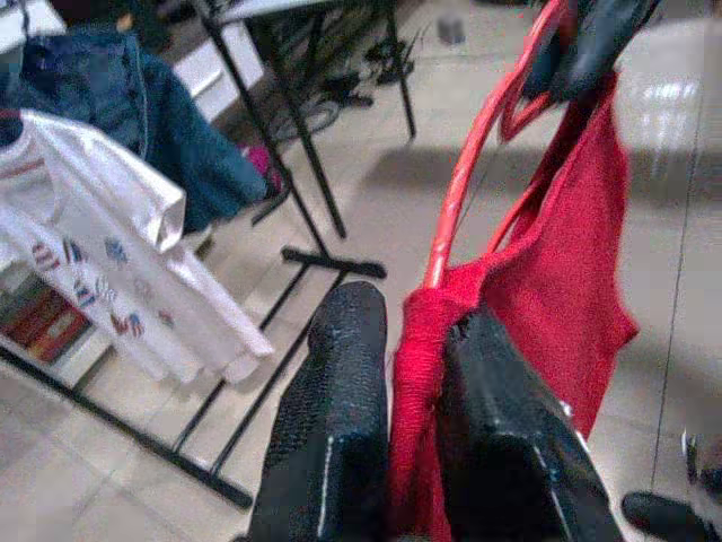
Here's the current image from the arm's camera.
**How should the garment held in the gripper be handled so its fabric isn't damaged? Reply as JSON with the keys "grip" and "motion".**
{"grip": "gentle but firm, without pinching too hard", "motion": "slow and smooth, without tugging or stretching the fabric"}

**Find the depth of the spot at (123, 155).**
0.672 meters

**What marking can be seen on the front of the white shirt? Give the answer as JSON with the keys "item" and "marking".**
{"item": "white shirt", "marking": "small scattered motifs in red and blue"}

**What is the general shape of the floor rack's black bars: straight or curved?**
Straight

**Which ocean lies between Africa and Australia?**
The Indian Ocean

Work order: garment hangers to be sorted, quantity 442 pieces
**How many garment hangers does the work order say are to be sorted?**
The work order says 442 pieces are to be sorted.

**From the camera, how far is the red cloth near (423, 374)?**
0.072 meters

